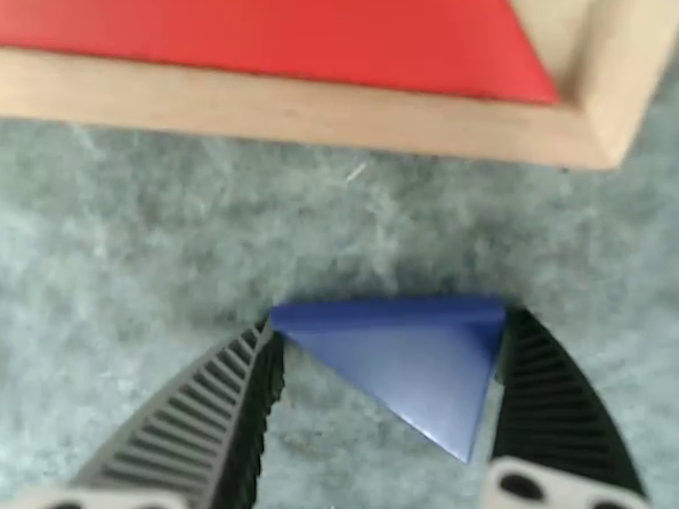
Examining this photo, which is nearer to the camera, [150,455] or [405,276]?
[150,455]

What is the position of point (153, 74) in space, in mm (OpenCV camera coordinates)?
(-27, -26, 76)

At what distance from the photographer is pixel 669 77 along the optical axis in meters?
0.089

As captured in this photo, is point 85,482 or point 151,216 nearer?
point 85,482

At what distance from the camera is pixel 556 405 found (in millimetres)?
89

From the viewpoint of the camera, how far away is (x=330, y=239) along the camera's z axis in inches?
4.03

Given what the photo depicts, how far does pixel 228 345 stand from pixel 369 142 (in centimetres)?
5.0

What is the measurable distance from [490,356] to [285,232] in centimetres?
5.0

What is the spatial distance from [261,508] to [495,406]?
72 millimetres

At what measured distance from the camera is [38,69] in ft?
0.243

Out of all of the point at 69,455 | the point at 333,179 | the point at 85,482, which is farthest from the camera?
the point at 69,455

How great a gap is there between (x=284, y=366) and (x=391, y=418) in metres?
0.032

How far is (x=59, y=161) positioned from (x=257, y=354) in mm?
50

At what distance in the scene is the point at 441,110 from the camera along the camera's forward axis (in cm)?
8.3

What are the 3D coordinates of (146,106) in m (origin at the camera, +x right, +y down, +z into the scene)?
(-0.029, -0.022, 0.078)

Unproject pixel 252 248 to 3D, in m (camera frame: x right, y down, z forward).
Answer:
(-0.017, -0.001, 0.102)

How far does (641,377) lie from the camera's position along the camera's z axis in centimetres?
12.5

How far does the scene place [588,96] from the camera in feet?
0.278

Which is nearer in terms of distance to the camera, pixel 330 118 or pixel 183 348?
pixel 330 118

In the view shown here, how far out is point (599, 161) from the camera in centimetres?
8.8

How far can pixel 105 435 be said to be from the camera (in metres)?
0.127

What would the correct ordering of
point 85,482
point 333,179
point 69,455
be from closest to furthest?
1. point 85,482
2. point 333,179
3. point 69,455

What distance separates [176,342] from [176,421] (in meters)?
0.028
